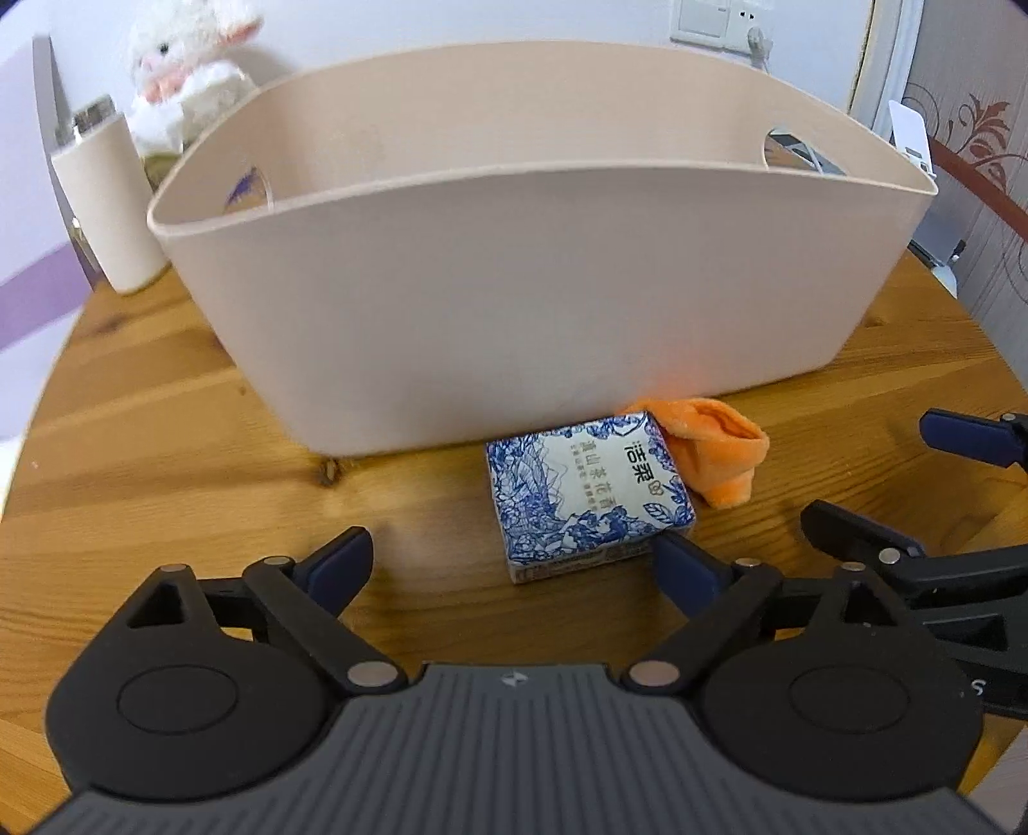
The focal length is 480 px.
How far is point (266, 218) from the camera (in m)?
0.085
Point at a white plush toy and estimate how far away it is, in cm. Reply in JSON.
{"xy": [184, 79], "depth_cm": 28.2}
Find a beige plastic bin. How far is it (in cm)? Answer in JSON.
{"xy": [494, 239], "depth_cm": 10.3}
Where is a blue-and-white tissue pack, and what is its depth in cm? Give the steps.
Location: (579, 497)
Edges: (497, 514), (678, 475)
Apparent span = √((678 - 497)² + (514 - 475)²) = 185 px
True span ≈ 6.2 cm
Depth = focal length · true span / apparent span = 480 · 6.2 / 185 = 16.1 cm
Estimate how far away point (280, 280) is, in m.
0.101
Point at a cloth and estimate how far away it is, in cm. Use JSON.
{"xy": [719, 448], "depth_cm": 15.3}
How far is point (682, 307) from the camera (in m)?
0.137
